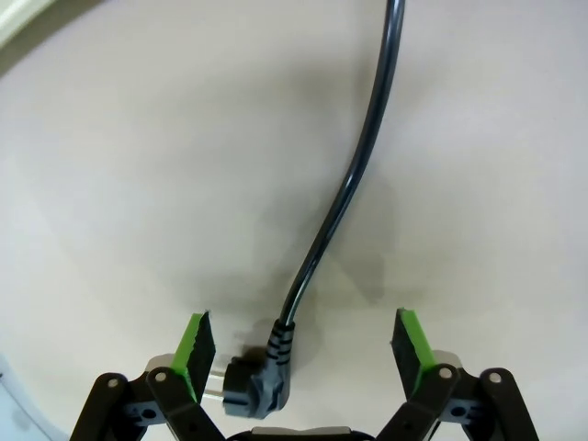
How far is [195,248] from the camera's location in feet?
0.565

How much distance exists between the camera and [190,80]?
142 mm

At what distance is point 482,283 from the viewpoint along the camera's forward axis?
0.497ft

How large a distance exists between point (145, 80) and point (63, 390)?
325 millimetres

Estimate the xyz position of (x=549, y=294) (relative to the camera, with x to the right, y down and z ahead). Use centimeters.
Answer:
(14.3, 3.7, 14.6)

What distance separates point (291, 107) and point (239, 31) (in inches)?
1.71

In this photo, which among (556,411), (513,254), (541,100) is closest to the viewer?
(541,100)

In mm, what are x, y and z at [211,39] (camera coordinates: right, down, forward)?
(-38, -87, 134)

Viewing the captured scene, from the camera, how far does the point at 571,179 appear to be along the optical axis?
12.5 centimetres

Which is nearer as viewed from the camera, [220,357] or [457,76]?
[457,76]

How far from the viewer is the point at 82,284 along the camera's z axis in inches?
7.89

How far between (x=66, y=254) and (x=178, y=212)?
0.105 metres

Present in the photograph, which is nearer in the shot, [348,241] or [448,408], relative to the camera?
[448,408]

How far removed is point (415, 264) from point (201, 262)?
11.1 cm

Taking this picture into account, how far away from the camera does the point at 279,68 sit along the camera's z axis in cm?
13.5

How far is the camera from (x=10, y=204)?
0.193m

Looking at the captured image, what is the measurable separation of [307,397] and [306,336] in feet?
0.169

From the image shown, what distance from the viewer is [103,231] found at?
181 mm

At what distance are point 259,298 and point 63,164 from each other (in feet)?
0.481

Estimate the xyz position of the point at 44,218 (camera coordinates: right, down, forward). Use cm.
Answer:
(-17.5, -0.7, 18.8)

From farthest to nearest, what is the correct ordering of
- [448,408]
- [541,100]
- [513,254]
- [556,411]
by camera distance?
[556,411]
[513,254]
[541,100]
[448,408]

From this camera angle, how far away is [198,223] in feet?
0.548
